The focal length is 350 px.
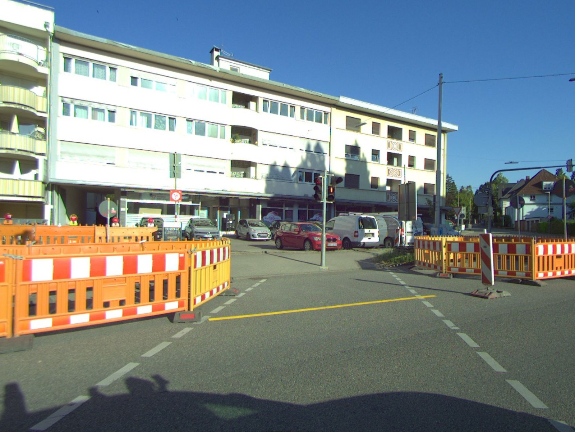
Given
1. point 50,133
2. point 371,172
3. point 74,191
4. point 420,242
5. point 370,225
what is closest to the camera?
point 420,242

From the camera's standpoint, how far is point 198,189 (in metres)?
26.6

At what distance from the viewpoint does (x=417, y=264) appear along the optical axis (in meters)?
12.3

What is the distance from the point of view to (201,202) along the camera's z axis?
29.0m

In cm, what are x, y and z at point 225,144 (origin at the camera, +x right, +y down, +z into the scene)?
(-504, -557, 2889)

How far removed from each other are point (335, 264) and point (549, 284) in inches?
244

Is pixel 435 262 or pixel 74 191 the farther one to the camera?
pixel 74 191

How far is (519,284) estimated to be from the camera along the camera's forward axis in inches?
347

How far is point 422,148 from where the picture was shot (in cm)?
4107

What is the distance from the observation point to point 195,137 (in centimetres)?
2762

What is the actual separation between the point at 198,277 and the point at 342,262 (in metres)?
8.05

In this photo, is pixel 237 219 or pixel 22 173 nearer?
pixel 22 173

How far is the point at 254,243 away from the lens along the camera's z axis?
2059 cm

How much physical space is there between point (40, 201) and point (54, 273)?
72.4 ft

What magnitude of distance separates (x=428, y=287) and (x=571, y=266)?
525 cm

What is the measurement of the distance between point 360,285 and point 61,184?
2473 cm

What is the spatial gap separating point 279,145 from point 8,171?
19603 millimetres

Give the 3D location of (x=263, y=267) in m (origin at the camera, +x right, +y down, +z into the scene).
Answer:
(-0.76, 1.58, 11.38)

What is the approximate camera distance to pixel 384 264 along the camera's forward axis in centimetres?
1317

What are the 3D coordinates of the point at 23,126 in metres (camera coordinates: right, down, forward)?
(-17.21, -5.58, 23.11)

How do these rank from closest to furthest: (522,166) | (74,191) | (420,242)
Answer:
(420,242)
(522,166)
(74,191)

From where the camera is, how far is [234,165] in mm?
30685

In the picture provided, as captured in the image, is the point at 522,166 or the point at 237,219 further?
the point at 237,219
